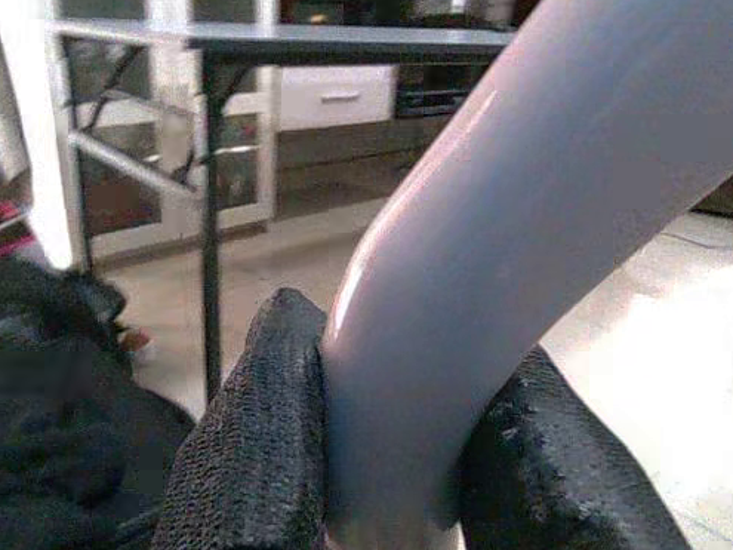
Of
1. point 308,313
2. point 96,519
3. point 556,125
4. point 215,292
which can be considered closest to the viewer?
point 556,125

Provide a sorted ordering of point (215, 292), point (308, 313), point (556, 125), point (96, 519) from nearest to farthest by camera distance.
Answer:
point (556, 125)
point (308, 313)
point (96, 519)
point (215, 292)

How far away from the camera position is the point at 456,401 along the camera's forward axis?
0.221ft

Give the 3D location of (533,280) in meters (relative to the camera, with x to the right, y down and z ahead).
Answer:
(0.017, 0.001, 0.063)

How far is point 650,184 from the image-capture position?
61mm

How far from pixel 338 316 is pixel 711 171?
0.138 feet

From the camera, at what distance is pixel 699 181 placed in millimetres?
63

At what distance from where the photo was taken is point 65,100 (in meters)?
1.153

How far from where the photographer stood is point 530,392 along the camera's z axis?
69 mm

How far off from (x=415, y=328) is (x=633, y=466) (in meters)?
0.026

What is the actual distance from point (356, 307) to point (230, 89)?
0.898 m

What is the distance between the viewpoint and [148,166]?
98.5 cm

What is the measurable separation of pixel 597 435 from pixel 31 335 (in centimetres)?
100.2

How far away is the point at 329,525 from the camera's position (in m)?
0.077

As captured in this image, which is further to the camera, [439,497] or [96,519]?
[96,519]

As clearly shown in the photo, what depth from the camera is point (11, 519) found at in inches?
20.66

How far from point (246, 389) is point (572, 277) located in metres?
0.037

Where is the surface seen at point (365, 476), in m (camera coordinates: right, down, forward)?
(0.000, 0.024, 0.072)

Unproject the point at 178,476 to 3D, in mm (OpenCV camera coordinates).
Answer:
(-20, 21, 62)

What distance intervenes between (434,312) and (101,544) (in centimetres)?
62.9

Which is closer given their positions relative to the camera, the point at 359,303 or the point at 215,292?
the point at 359,303

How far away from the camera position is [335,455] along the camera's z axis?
7.2 centimetres
